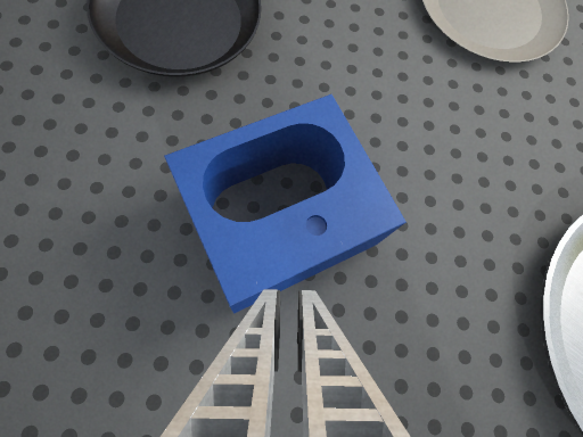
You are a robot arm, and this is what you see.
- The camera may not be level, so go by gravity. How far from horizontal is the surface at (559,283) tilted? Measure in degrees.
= 17
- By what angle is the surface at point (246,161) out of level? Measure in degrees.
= 90
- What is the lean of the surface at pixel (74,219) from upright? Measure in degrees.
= 90
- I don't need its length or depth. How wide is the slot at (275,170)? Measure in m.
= 0.049
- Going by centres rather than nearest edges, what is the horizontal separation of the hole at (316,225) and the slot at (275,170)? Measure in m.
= 0.042
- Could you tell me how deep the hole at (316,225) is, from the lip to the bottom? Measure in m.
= 0.003
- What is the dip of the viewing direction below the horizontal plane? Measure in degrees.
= 71
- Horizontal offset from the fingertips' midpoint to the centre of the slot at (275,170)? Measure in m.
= 0.092
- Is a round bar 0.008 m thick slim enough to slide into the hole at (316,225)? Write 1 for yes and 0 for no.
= 1
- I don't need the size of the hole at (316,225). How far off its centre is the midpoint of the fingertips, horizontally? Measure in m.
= 0.063
